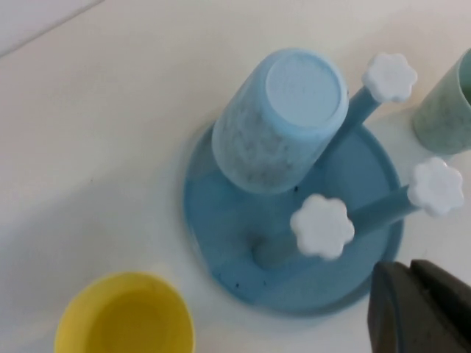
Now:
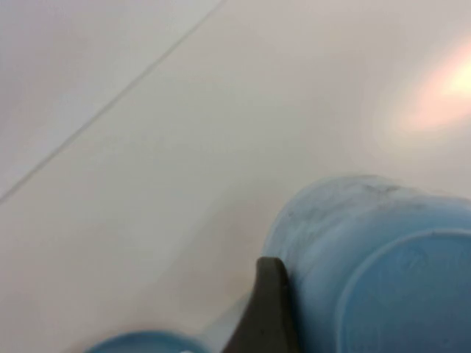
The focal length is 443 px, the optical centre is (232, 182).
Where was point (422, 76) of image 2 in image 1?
out of view
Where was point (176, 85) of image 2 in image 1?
out of view
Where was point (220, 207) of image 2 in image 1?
[367, 33]
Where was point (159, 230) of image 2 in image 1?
[301, 36]
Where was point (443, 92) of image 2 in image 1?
out of view
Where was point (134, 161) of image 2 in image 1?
out of view
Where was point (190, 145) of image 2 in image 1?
out of view
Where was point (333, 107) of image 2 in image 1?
out of view
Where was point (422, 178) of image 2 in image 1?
out of view
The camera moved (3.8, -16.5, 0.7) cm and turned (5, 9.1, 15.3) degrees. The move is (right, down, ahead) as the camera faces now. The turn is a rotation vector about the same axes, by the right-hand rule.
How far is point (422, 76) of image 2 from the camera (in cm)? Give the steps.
In image 1: out of view, so can't triangulate
Estimated depth ≈ 61.6 cm
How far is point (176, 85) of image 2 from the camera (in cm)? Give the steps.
In image 1: out of view, so can't triangulate
Estimated depth ≈ 55.0 cm
